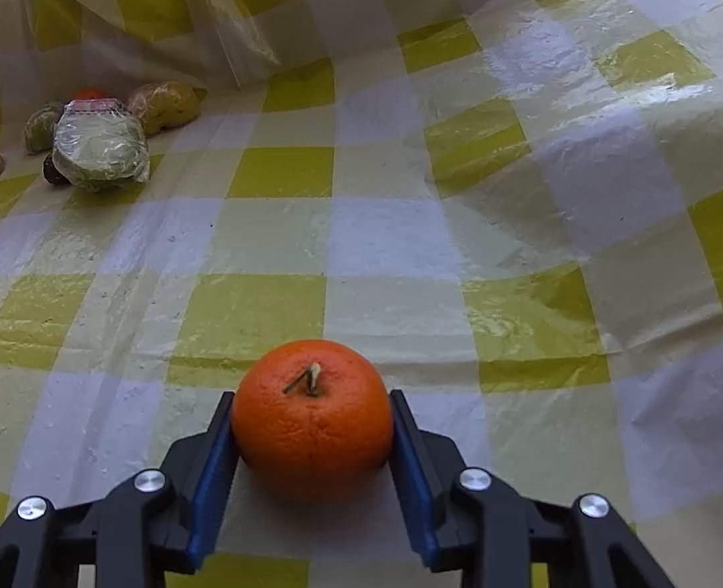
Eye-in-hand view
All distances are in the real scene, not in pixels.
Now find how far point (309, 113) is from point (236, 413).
24.1 cm
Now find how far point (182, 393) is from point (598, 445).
15.4 cm
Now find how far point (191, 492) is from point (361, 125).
24.3 cm
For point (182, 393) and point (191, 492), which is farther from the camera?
point (182, 393)
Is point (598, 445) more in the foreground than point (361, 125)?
yes
